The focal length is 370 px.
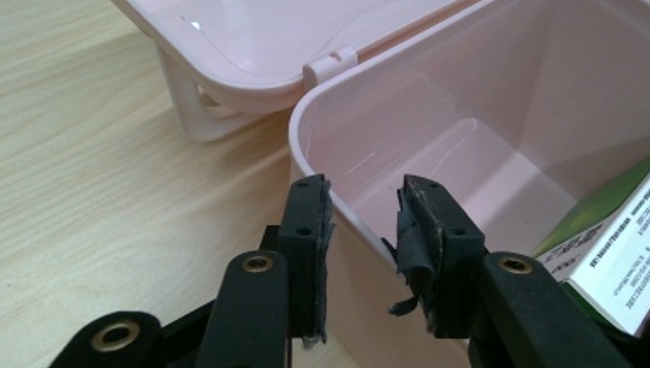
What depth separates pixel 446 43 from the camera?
17.2 cm

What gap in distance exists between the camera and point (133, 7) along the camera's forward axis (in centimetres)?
16.2

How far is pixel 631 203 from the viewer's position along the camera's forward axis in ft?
0.537

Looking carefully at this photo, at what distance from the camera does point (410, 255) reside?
7.9 cm

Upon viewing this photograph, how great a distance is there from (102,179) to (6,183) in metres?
0.052

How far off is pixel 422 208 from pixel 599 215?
0.159 meters

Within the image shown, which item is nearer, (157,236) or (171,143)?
(157,236)

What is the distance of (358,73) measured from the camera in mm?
129

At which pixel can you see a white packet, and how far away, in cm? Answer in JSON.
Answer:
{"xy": [649, 233], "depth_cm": 15.7}

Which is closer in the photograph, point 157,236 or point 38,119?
point 157,236

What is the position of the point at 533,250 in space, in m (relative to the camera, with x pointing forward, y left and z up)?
(0.252, -0.144, -0.046)

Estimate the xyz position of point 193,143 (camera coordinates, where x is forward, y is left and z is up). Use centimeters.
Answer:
(25.8, 9.0, 2.8)

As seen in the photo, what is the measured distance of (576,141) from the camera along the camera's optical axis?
0.837 feet

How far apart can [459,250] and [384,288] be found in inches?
1.22

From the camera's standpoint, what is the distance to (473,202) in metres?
0.267

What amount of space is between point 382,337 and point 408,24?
133mm

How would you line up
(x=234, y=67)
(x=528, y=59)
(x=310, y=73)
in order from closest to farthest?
1. (x=310, y=73)
2. (x=234, y=67)
3. (x=528, y=59)

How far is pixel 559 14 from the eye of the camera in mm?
219
